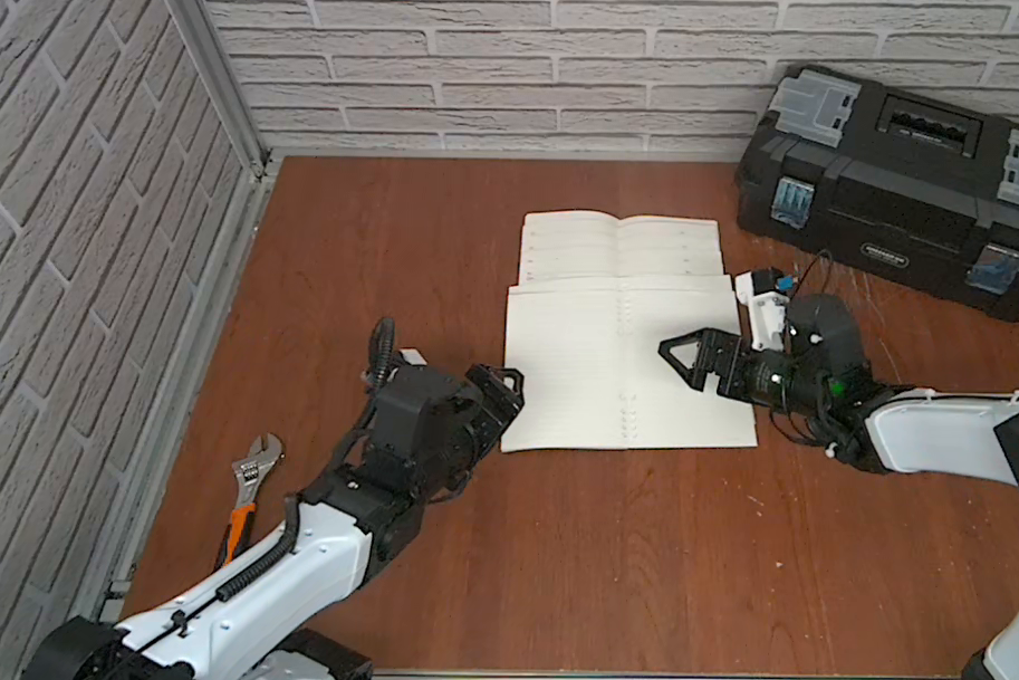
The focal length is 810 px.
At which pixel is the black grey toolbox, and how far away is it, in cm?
(967, 209), 95.7 cm
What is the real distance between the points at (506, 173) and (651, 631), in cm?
66.2
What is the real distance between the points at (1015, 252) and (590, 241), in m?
0.529
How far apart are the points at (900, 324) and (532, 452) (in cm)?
50.4
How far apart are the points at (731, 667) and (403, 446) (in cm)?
41.3
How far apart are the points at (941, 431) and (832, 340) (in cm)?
14.1
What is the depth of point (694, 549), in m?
0.865
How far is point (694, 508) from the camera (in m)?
0.898
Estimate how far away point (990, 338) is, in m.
1.045
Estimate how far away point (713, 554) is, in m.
0.861
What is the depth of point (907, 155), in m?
1.000
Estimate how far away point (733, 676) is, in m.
0.793
